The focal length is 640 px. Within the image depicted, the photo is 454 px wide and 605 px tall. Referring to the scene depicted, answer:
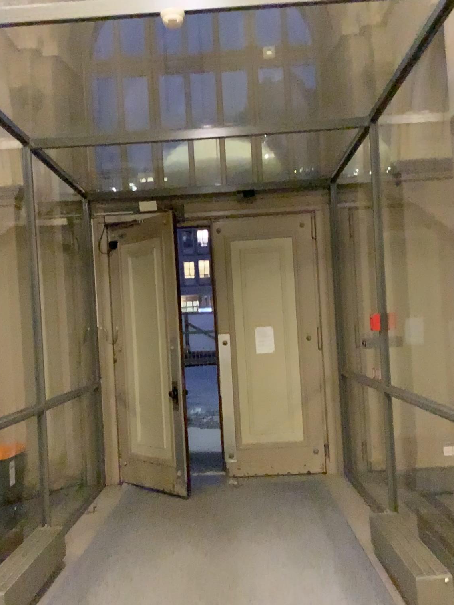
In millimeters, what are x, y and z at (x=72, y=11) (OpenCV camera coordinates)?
(-735, -1390, 3079)

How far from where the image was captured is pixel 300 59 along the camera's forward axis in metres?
3.97

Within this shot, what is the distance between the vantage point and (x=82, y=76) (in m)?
4.06

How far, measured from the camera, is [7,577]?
358cm

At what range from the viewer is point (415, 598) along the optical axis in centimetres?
339

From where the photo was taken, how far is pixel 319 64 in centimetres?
407

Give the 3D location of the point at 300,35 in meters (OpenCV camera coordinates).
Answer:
(0.42, -1.51, 3.65)

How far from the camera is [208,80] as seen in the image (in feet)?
14.1

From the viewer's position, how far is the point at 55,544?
4173 mm

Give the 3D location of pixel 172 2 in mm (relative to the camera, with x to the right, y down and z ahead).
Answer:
(-260, -1417, 3051)

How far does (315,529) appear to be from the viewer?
16.0 ft

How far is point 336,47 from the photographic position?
383 cm
